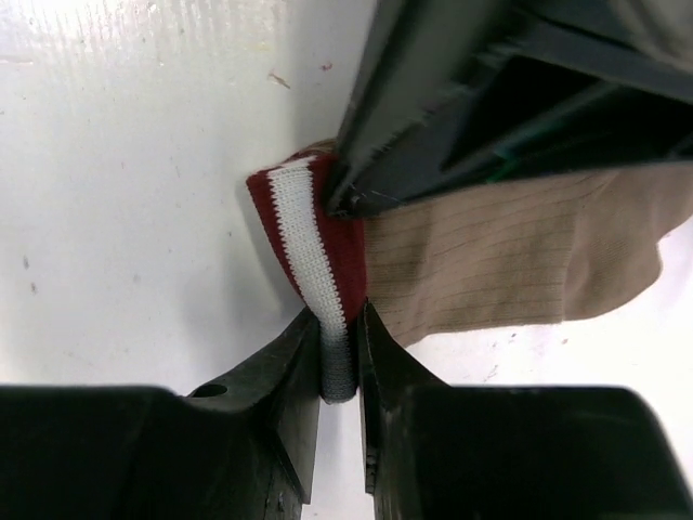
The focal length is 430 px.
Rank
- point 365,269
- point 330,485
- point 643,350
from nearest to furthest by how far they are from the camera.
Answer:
point 365,269 < point 330,485 < point 643,350

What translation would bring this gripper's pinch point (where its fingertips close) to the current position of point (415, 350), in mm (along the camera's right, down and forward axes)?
(30, 20, 26)

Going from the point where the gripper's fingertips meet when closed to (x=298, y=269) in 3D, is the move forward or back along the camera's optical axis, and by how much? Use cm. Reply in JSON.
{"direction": "back", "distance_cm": 2.9}

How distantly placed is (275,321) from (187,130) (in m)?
0.069

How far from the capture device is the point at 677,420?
25.8 cm

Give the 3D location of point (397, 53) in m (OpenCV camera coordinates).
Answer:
(0.009, -0.041, 0.085)

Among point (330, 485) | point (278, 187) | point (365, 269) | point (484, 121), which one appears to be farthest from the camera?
point (330, 485)

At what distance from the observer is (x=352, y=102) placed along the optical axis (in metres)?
0.111

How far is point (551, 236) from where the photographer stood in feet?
0.552

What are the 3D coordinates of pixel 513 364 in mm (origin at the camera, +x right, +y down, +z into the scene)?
(73, 49, 196)

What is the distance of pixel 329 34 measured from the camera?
12.2 centimetres

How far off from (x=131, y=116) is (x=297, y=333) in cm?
7.4

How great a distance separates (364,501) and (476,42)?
204 mm

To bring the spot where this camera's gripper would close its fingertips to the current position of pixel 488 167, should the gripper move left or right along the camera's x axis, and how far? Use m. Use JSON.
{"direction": "right", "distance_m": 0.039}

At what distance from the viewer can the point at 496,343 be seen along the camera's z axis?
18.8 centimetres

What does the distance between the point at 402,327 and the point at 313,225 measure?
61mm

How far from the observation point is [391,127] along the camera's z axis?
3.42 inches

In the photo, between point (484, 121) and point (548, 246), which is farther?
point (548, 246)

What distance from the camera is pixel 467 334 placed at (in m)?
0.181

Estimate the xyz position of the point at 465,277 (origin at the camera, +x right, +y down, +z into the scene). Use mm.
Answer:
(42, 8, 164)

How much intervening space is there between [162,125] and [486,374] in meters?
0.163

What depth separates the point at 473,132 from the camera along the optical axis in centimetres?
9.3

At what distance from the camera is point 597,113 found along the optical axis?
92 millimetres

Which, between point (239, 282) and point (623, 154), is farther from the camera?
point (239, 282)

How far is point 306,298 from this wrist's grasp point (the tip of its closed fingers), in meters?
0.028

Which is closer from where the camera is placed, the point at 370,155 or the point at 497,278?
the point at 370,155
